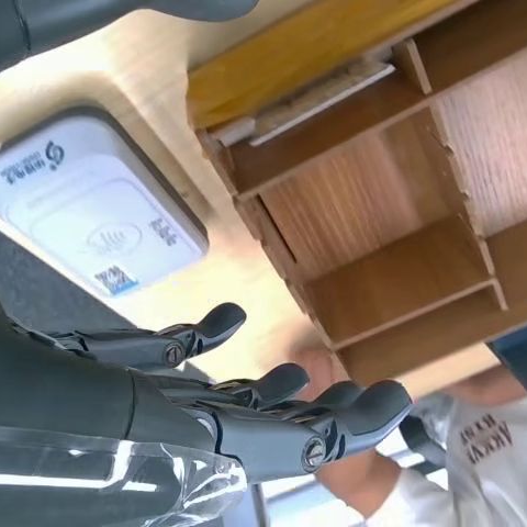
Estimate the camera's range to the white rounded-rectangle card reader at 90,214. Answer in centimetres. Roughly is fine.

29 centimetres.

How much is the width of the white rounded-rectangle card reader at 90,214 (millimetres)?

91 millimetres.

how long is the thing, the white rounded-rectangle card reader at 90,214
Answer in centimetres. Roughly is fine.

13 centimetres.

